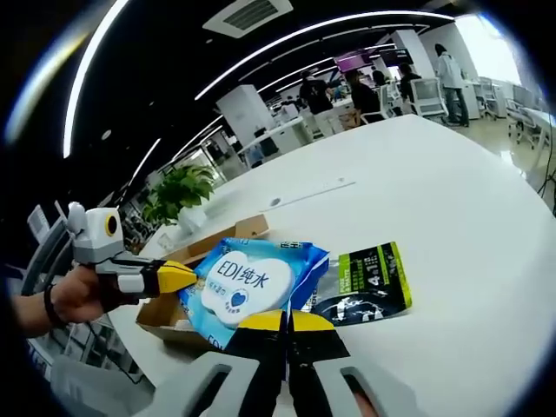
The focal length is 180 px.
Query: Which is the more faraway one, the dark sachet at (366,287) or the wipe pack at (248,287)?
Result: the dark sachet
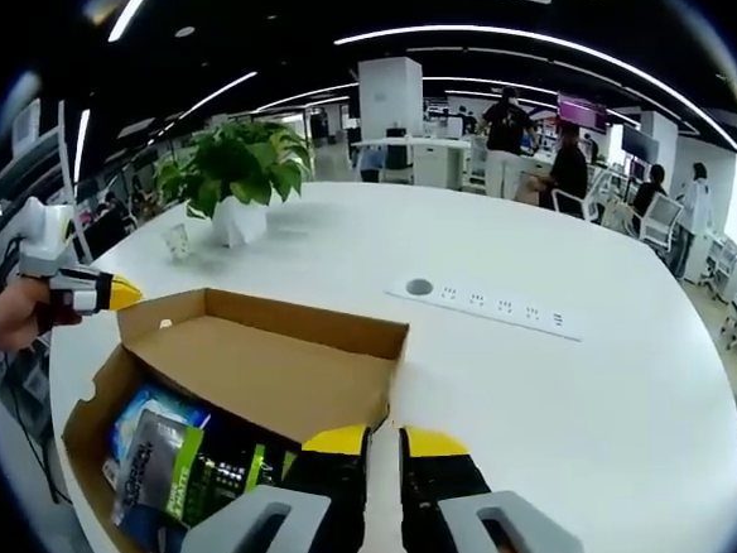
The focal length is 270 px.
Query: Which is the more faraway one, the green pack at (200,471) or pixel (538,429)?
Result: pixel (538,429)
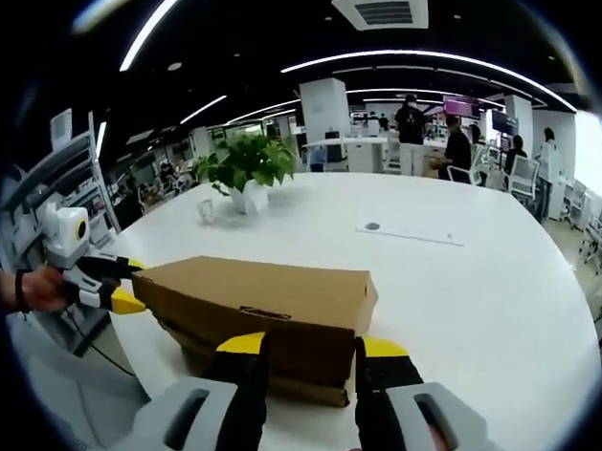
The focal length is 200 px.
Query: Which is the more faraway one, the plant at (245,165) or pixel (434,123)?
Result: pixel (434,123)
